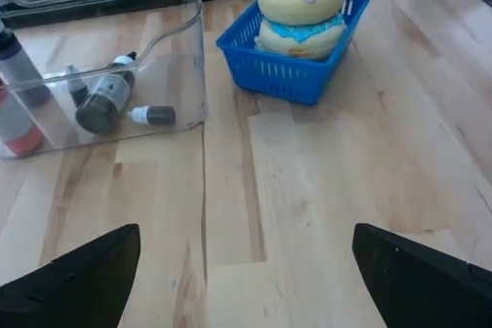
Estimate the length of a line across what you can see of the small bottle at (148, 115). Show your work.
Actual size ≈ 4.2 cm
Edge pixels: (130, 115), (175, 115)
Apparent size = 175 - 130 = 45 px
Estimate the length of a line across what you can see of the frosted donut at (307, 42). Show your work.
Actual size ≈ 8.0 cm
Edge pixels: (256, 42), (340, 36)
Apparent size = sqrt((340 - 256)^2 + (42 - 36)^2) = 84 px
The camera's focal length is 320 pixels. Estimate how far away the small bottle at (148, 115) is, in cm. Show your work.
Depth = focal length * actual size / apparent size = 320 * 4.2 / 45 = 29.9 cm
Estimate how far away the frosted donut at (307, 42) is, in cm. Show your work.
Depth = focal length * actual size / apparent size = 320 * 8.0 / 84 = 30.5 cm
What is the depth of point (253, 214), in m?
0.251
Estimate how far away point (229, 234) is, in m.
0.243
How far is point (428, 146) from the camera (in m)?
0.271
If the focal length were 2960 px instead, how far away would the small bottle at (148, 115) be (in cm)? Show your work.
Depth = focal length * actual size / apparent size = 2960 * 4.2 / 45 = 276.3 cm
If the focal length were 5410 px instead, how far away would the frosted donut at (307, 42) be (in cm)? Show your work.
Depth = focal length * actual size / apparent size = 5410 * 8.0 / 84 = 515.2 cm
